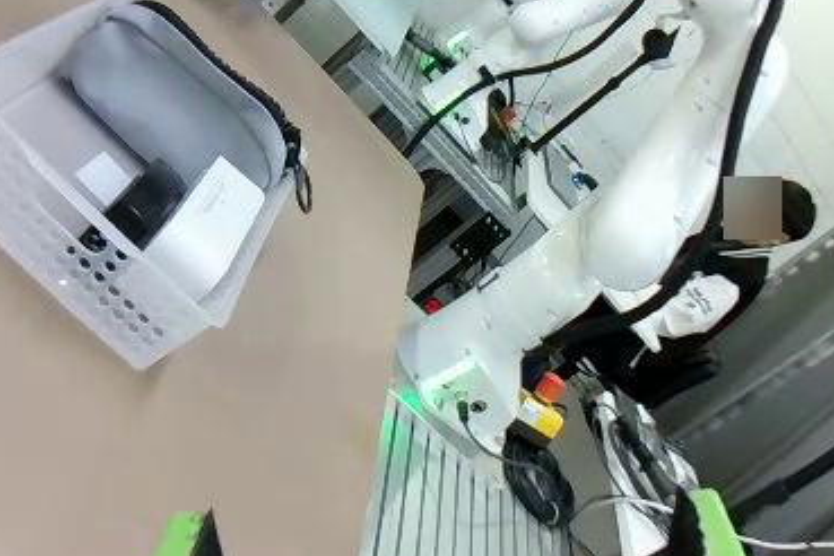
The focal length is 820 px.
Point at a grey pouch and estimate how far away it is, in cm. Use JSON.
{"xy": [145, 75], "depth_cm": 60.2}
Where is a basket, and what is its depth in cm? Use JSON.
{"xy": [10, 143], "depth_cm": 41.6}
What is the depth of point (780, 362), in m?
3.391
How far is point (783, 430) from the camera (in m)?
3.184
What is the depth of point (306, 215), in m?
0.810
